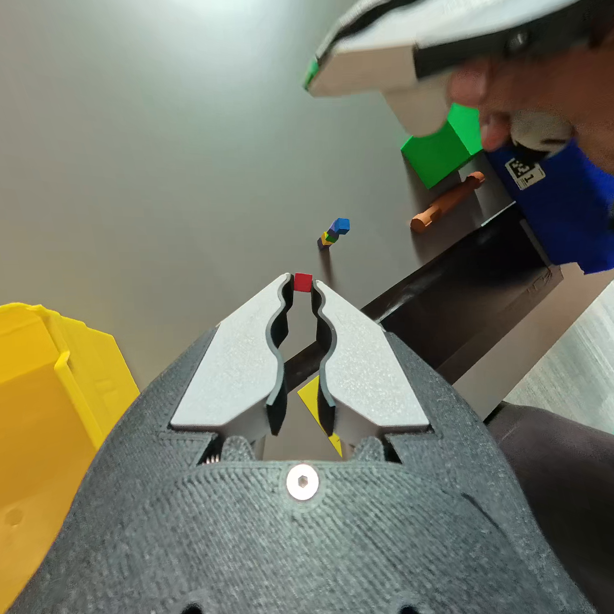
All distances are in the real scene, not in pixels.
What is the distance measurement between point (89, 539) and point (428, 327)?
0.29m

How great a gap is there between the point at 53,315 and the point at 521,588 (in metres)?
0.18

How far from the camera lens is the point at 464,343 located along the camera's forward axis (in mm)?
294

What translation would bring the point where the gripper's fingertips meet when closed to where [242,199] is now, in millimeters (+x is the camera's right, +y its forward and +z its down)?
(-63, 98, -90)

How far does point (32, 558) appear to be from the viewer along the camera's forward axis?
174 millimetres

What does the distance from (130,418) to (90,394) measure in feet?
0.28

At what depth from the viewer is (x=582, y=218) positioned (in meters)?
0.30

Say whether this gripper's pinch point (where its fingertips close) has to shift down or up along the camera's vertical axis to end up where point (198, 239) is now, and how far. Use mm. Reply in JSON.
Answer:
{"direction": "up", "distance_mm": 47}

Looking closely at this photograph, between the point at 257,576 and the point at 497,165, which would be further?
the point at 497,165

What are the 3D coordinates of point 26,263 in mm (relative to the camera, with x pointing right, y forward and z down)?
(-216, 198, -34)

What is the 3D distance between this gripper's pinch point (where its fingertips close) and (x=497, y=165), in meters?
0.36

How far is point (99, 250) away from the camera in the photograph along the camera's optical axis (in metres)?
0.21

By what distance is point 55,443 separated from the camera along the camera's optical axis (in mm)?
186

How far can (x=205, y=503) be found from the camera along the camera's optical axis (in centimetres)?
4.7

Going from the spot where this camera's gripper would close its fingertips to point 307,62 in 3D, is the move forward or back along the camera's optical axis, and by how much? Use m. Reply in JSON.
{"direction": "forward", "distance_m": 0.141}

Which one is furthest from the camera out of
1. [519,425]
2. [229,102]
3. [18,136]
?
[519,425]

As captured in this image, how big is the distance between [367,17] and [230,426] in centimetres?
19.3

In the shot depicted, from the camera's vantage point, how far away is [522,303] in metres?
0.33

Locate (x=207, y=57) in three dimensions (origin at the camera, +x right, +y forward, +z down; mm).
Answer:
(-101, 262, -254)

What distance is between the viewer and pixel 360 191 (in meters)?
0.29

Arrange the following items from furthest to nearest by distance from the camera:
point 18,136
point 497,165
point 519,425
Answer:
point 497,165 → point 519,425 → point 18,136

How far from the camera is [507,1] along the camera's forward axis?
9.1cm

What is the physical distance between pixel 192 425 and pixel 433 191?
1.166 feet

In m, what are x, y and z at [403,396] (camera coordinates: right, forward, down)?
(0.027, 0.072, 0.025)

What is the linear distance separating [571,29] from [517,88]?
0.98 inches

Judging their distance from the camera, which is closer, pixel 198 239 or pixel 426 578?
pixel 426 578
